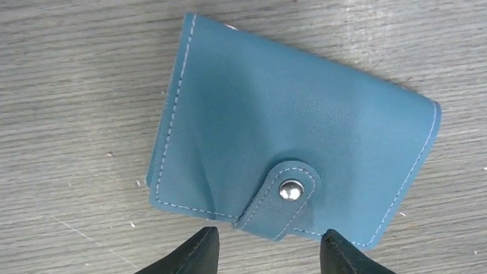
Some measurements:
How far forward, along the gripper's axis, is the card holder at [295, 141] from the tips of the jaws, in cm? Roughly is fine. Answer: Around 2 cm to go.
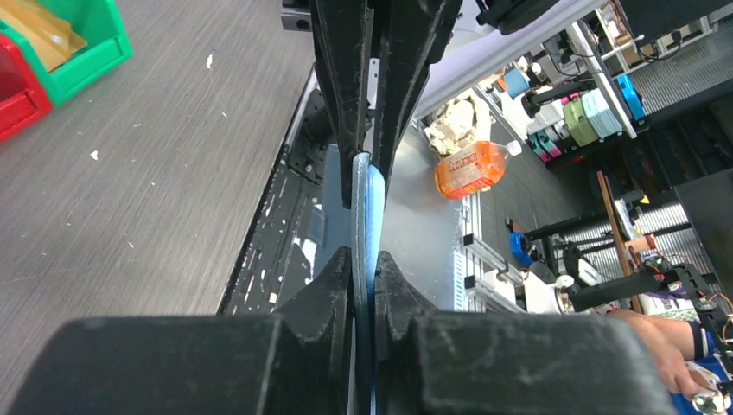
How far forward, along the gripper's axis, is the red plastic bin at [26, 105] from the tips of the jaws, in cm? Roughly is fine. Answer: Around 21 cm to go.
